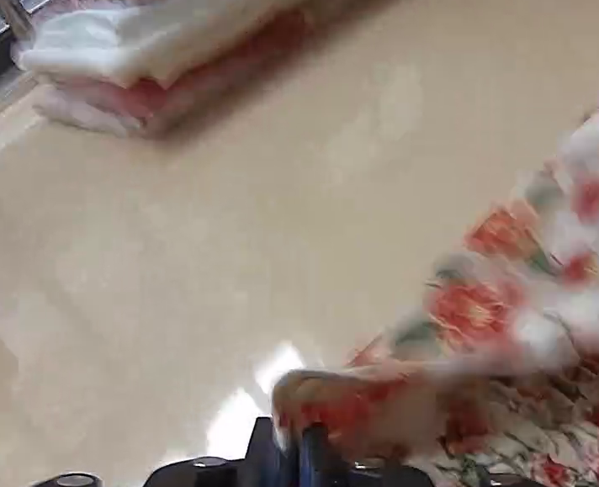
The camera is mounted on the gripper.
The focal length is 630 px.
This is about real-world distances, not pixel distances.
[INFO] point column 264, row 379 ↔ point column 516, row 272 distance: 8.8 cm.
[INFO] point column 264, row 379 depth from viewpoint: 20.4 cm.
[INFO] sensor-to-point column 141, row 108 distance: 34.8 cm.
